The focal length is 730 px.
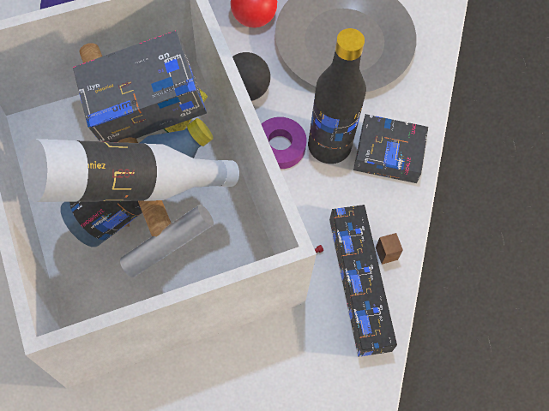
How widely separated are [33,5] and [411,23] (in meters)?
0.556

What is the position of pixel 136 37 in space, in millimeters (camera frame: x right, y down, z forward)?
(-179, -220, 953)

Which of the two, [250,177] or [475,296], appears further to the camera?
[475,296]

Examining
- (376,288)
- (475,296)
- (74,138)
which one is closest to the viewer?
(376,288)

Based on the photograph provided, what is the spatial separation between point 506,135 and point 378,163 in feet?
3.615

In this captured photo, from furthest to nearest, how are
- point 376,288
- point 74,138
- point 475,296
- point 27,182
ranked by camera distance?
point 475,296, point 74,138, point 376,288, point 27,182

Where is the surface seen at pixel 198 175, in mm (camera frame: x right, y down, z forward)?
(-82, -33, 790)

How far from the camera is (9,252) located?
2.427 feet

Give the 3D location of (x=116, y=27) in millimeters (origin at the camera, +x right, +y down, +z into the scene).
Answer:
(-200, -225, 922)

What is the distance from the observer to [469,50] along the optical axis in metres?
2.049

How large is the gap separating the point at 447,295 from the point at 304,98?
2.923 ft

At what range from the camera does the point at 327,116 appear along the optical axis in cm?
88.1

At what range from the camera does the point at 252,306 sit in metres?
0.835

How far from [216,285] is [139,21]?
38.8 cm

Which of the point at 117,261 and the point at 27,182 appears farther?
the point at 117,261

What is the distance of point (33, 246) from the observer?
861 mm

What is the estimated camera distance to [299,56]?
104.2 centimetres

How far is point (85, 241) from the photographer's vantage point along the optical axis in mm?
845

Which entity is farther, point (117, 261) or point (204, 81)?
point (204, 81)

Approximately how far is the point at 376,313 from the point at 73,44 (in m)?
0.503

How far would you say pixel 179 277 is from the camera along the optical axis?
90.9 cm

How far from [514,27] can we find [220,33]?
1468 mm

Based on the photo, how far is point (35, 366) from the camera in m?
0.862
